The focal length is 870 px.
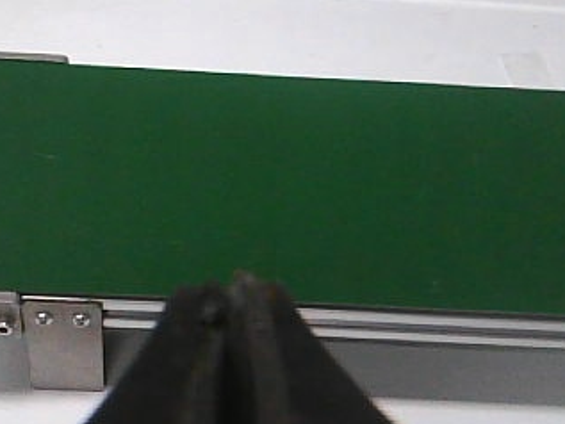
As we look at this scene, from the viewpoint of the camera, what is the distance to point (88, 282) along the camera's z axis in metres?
0.369

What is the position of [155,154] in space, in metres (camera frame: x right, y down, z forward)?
(-0.062, -0.028, 0.423)

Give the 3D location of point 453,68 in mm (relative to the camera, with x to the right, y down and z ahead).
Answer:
(117, -98, 603)

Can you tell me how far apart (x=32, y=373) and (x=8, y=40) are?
260 mm

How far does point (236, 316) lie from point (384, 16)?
548 mm

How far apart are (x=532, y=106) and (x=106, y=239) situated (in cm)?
24.2

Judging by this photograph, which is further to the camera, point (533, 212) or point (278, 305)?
point (533, 212)

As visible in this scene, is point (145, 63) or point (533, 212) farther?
point (145, 63)

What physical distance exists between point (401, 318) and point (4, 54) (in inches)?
9.80

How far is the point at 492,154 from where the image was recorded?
0.451 m

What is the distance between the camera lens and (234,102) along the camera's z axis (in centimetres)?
45.3

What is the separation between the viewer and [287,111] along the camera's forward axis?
0.454 meters

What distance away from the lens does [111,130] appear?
1.408 feet

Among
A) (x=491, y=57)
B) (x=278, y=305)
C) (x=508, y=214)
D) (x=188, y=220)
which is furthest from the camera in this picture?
(x=491, y=57)

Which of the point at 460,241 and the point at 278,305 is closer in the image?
the point at 278,305

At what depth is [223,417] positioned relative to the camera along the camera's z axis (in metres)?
0.106

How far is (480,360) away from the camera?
0.454 metres

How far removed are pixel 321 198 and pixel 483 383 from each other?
0.123 m

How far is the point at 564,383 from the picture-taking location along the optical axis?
0.451 m

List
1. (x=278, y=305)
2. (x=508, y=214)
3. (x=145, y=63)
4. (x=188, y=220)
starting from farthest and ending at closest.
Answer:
1. (x=145, y=63)
2. (x=508, y=214)
3. (x=188, y=220)
4. (x=278, y=305)

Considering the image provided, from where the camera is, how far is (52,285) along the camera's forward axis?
0.365 meters

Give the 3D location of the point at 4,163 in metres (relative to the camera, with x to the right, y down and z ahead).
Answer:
(-0.132, -0.023, 0.407)

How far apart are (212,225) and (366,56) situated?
0.248m
